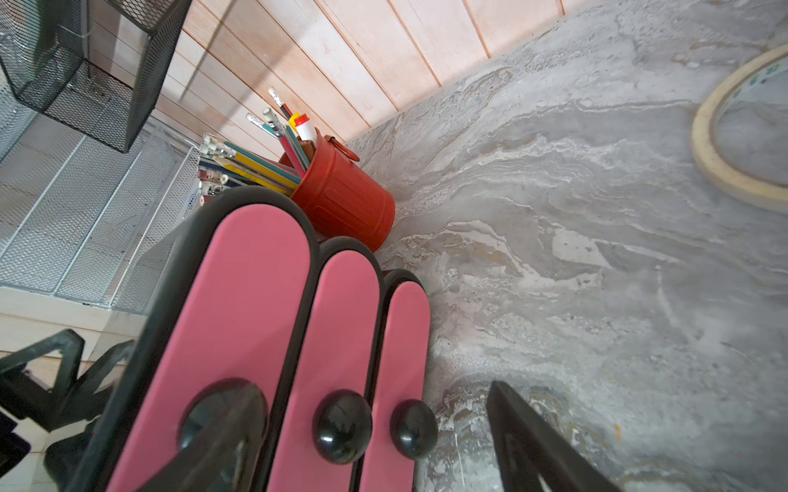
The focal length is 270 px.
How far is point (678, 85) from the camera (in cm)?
17.6
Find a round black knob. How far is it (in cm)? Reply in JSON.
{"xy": [343, 415], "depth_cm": 12.7}
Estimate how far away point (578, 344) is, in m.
0.162
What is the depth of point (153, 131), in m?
0.561
